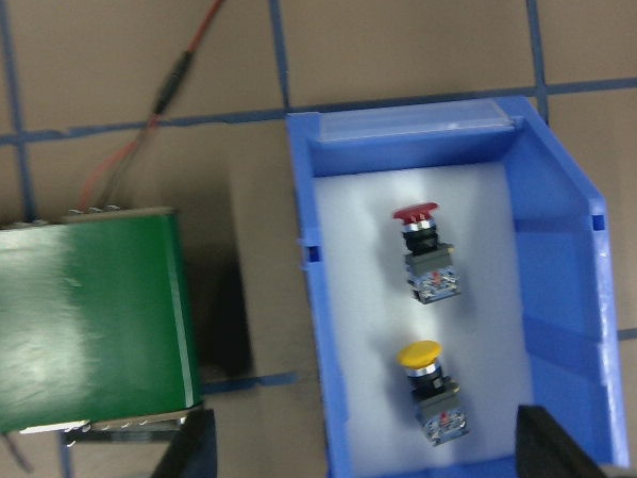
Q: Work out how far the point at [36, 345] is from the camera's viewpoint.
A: About 14.6 in from the camera.
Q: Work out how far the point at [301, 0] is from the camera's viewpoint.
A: About 17.5 in from the camera.
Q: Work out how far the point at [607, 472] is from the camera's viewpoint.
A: About 13.2 in from the camera.
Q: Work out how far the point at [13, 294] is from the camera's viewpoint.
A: About 14.5 in from the camera.
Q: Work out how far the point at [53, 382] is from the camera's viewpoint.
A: About 14.6 in from the camera.
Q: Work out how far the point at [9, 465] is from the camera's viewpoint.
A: About 17.4 in from the camera.
